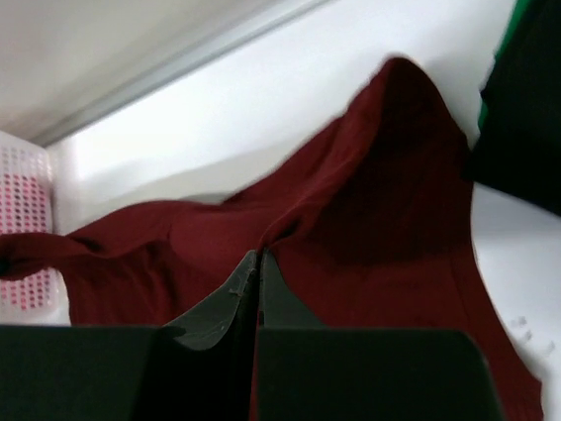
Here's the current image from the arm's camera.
Along the camera's viewing axis, the point at (x=559, y=355) is 0.253 m out.
The depth of the point at (x=278, y=89) is 0.381 m.
The depth at the point at (x=488, y=327) is 0.272 m.
In terms of distance to the camera, between the point at (x=65, y=201) and the point at (x=533, y=221) the larger belongs to the point at (x=65, y=201).
Measured from the camera, the point at (x=535, y=361) is 0.260 m away.
